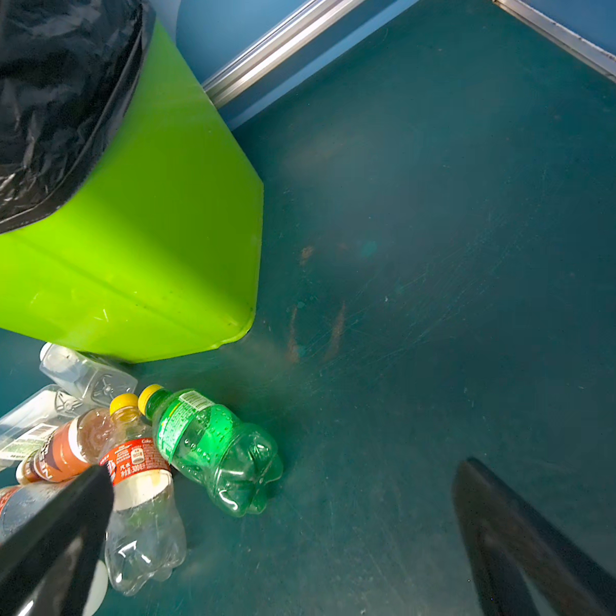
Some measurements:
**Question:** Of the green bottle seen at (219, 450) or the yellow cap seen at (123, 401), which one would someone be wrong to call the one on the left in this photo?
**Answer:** the green bottle

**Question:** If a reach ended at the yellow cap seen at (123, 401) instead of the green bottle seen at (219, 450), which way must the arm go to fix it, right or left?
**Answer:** right

